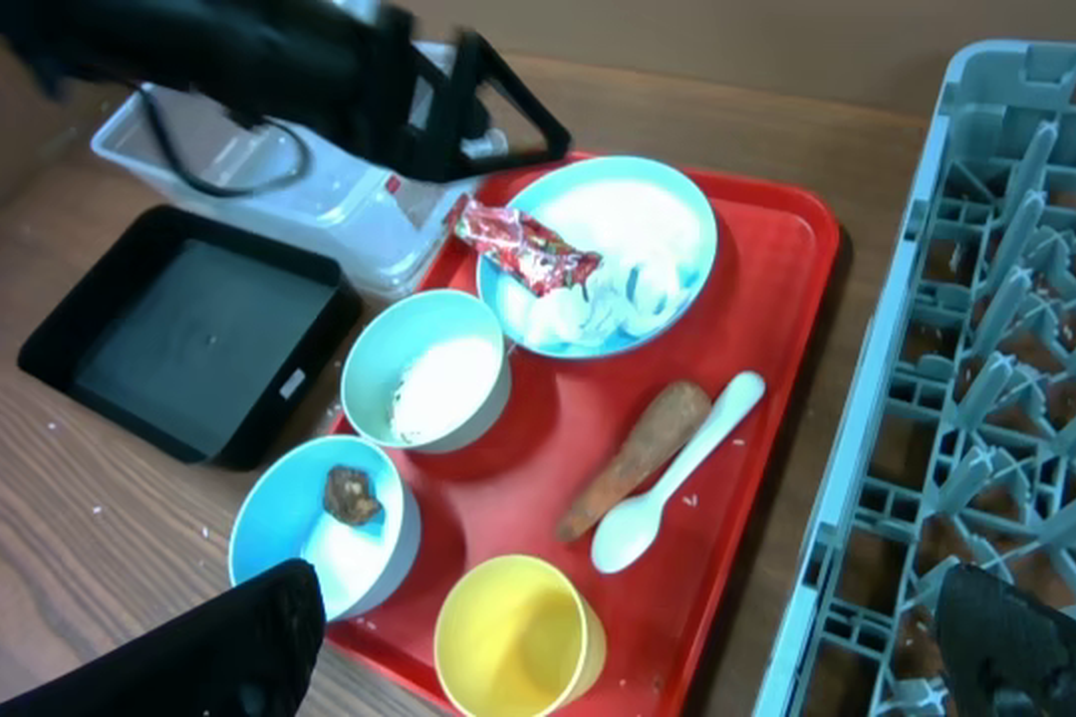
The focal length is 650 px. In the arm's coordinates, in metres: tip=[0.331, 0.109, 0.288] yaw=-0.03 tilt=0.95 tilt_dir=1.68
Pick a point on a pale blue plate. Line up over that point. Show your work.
Pale blue plate: at (497, 279)
Spot straight below the gripper: (728, 681)
Error right in the picture ≈ -0.164 m
Error up in the picture ≈ 0.282 m
Picture right, in the arm's axes = (cos(yaw), sin(yaw)) = (cos(-0.03), sin(-0.03)) = (1.000, -0.030)
Picture up, in the arm's axes = (-sin(yaw), cos(yaw)) = (0.030, 1.000)
Move = error right × picture right + error up × picture up = -0.164 × (1.000, -0.030) + 0.282 × (0.030, 1.000) = (-0.156, 0.287) m
Goal = tip + move = (0.331, 0.109) + (-0.156, 0.287) = (0.175, 0.396) m
Distance to move = √((-0.156)² + 0.287²) = 0.327 m
Lined up before the move (within 0.02 m)? 0.327 ≥ 0.02, so no
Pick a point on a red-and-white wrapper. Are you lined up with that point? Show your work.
Red-and-white wrapper: at (527, 249)
Spot straight below the gripper: (728, 681)
Error right in the picture ≈ -0.132 m
Error up in the picture ≈ 0.290 m
Picture right, in the arm's axes = (cos(yaw), sin(yaw)) = (cos(-0.03), sin(-0.03)) = (1.000, -0.030)
Picture up, in the arm's axes = (-sin(yaw), cos(yaw)) = (0.030, 1.000)
Move = error right × picture right + error up × picture up = -0.132 × (1.000, -0.030) + 0.290 × (0.030, 1.000) = (-0.123, 0.294) m
Goal = tip + move = (0.331, 0.109) + (-0.123, 0.294) = (0.208, 0.403) m
Distance to move = √((-0.123)² + 0.294²) = 0.319 m
Lined up (within 0.02 m)? 0.319 ≥ 0.02, so no
